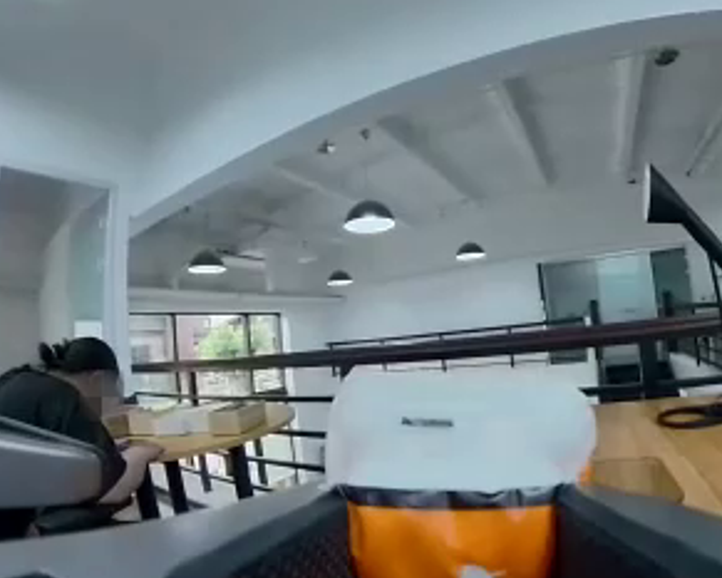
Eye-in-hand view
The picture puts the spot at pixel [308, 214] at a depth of 6.46 m.
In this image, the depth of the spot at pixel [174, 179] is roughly 2.65 m.
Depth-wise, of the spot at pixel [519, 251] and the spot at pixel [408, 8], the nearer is the spot at pixel [408, 8].
